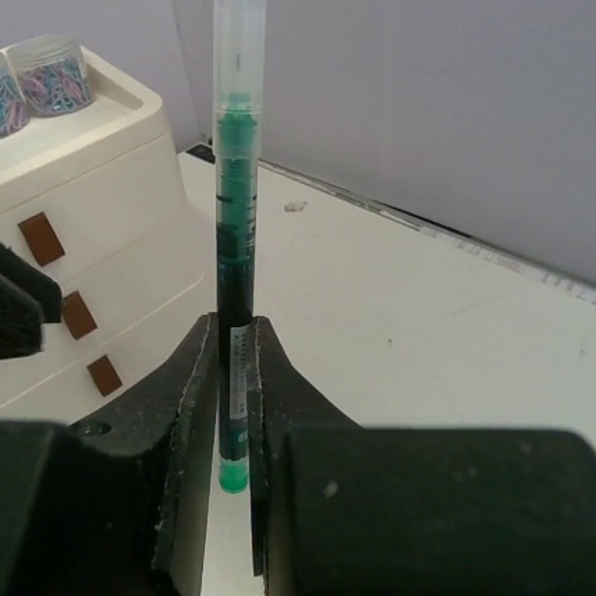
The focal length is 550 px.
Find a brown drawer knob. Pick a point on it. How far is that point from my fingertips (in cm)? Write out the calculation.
Where the fingertips would meet: pixel (234, 330), depth ≈ 14.9 cm
Brown drawer knob: pixel (39, 234), depth ≈ 39.4 cm
Forward = object depth − fingertip depth = 39.4 − 14.9 = 24.5 cm
Right of the fingertips ≈ -15.2 cm
Down from the fingertips ≈ -4.2 cm
Distance = √(forward² + right² + down²) = √(24.5² + (-15.2)² + (-4.2)²) = 29.1 cm
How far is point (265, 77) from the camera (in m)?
0.788
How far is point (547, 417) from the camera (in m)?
0.454
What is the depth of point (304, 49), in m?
0.709
